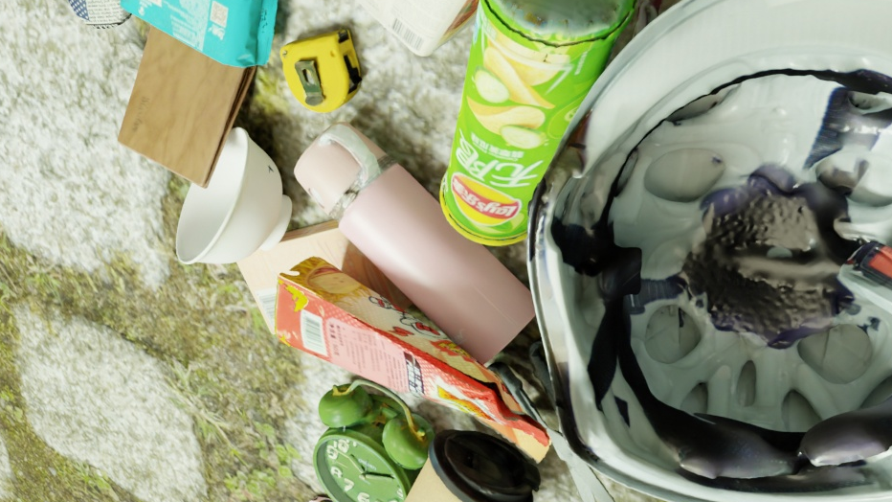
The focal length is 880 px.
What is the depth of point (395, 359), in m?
0.592
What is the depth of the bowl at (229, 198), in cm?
71.9
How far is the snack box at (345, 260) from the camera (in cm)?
74.2
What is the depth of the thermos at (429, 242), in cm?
62.7
